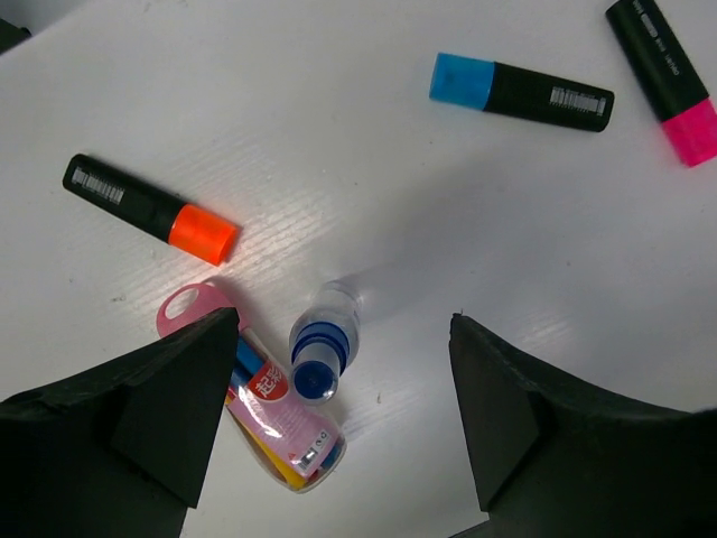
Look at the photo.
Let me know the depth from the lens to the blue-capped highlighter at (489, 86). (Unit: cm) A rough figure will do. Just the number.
25

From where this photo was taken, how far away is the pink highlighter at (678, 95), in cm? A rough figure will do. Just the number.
25

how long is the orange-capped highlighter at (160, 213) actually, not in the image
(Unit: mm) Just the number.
105

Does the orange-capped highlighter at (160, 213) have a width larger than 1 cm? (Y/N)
Y

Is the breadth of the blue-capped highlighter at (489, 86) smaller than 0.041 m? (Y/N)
Y

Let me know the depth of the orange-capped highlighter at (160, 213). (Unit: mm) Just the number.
254

